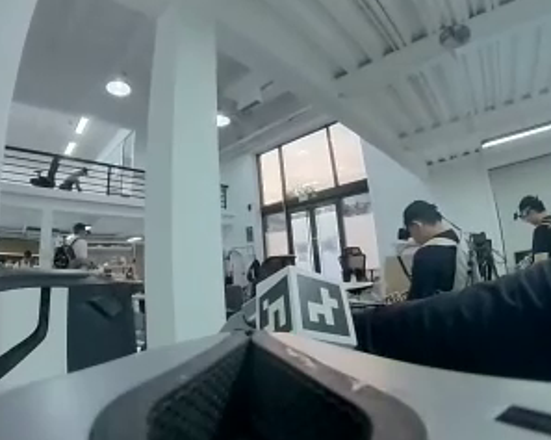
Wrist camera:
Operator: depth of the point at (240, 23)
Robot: 138.7 cm
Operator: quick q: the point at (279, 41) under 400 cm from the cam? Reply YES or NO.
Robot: YES
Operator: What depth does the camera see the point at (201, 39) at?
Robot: 111.6 cm
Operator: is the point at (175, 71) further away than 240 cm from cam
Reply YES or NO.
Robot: NO
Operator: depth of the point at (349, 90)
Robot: 228.2 cm
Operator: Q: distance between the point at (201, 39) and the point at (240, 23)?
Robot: 43.1 cm
